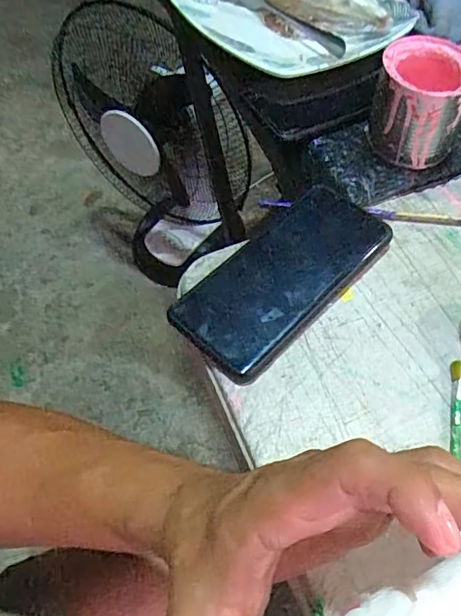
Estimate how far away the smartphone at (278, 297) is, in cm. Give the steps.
Edges: (353, 202), (202, 354)
Physical span across the view ≈ 15.1 cm
Span in the image = √((353 − 202)² + (354 − 202)²) = 214 px
Focal length ≈ 520 px
Depth = focal length × physical span ÷ span in the image = 520 × 15.1 ÷ 214 = 36.7 cm
